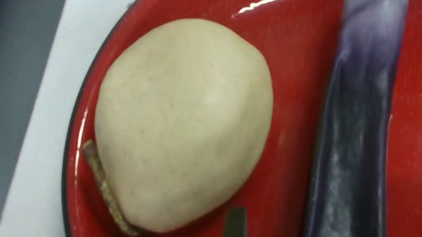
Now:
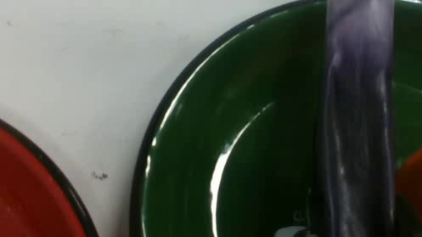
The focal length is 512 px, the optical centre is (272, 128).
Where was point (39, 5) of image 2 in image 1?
out of view
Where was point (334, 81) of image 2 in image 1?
moved
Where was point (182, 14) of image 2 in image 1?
out of view
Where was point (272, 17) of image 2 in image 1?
out of view
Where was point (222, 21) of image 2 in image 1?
out of view
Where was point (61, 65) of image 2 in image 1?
out of view
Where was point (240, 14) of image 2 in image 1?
out of view
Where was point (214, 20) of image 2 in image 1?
out of view
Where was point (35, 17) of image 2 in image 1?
out of view
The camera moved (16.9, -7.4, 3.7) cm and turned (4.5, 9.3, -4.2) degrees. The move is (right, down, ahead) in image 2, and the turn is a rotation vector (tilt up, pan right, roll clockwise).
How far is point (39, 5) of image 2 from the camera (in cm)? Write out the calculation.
In image 1: out of view, so can't triangulate
Depth by eye: about 29.1 cm
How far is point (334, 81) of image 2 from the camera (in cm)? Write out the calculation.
In image 1: it moved, so can't triangulate
Depth by eye: about 17.5 cm
